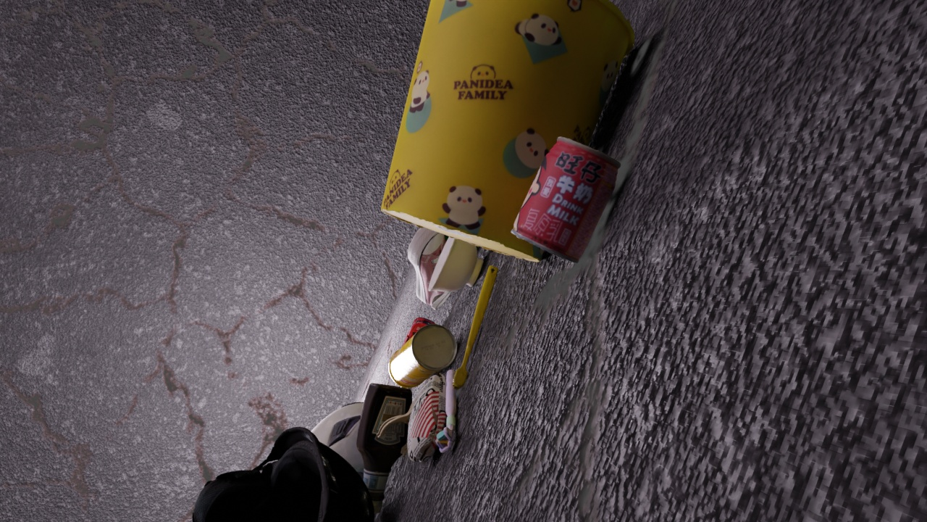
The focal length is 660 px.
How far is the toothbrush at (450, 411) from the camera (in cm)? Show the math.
Edges: (454, 370), (441, 452)
Physical size parallel to the image plane ≈ 10.3 cm
Size in pixels = √((454 − 441)² + (452 − 370)²) = 83 px
Depth = focal length × physical size / size in pixels = 660 × 10.3 / 83 = 81.9 cm
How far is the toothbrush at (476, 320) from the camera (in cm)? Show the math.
Edges: (493, 266), (457, 388)
Physical size parallel to the image plane ≈ 16.9 cm
Size in pixels = √((493 − 457)² + (388 − 266)²) = 127 px
Depth = focal length × physical size / size in pixels = 660 × 16.9 / 127 = 87.8 cm
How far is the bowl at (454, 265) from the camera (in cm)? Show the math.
Edges: (463, 241), (445, 292)
Physical size parallel to the image plane ≈ 8.9 cm
Size in pixels = √((463 − 445)² + (292 − 241)²) = 54 px
Depth = focal length × physical size / size in pixels = 660 × 8.9 / 54 = 108.8 cm
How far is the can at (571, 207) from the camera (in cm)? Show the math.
Edges: (592, 148), (543, 250)
Physical size parallel to the image plane ≈ 9.9 cm
Size in pixels = √((592 − 543)² + (250 − 148)²) = 113 px
Depth = focal length × physical size / size in pixels = 660 × 9.9 / 113 = 57.8 cm
